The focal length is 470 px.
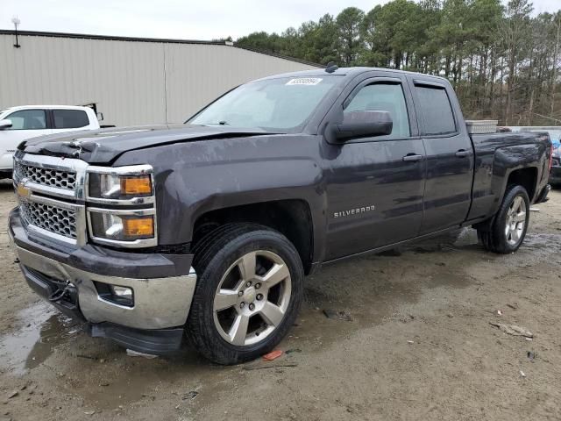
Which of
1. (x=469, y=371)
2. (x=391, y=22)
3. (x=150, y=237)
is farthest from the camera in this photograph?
(x=391, y=22)

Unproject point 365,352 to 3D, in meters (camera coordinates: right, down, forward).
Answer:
(0.55, 0.91, 3.04)

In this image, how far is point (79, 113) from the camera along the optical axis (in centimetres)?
1113

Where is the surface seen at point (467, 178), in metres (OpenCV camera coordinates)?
(1.74, -0.30, 4.41)

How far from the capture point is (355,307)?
12.5 ft

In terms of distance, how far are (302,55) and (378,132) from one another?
6687 cm

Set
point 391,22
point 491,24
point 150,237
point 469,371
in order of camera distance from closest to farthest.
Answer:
point 150,237 < point 469,371 < point 491,24 < point 391,22

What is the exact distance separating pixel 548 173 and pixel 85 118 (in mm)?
9701

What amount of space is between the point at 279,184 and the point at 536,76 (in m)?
40.7

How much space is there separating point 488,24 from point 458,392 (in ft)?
147

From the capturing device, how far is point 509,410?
8.03ft

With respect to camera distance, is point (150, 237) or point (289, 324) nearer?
point (150, 237)

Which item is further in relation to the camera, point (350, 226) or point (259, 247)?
point (350, 226)

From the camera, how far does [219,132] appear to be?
2.76m

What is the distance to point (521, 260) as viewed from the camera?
207 inches

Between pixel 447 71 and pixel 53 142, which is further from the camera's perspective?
pixel 447 71

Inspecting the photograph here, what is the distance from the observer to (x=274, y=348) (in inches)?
120

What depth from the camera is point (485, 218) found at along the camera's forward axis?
501 cm

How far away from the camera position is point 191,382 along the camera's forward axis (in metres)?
2.66

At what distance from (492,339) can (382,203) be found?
1204 mm

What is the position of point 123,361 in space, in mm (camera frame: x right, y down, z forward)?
(-960, 923, 2889)

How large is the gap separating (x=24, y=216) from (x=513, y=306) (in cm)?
371

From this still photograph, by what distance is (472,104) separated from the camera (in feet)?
141
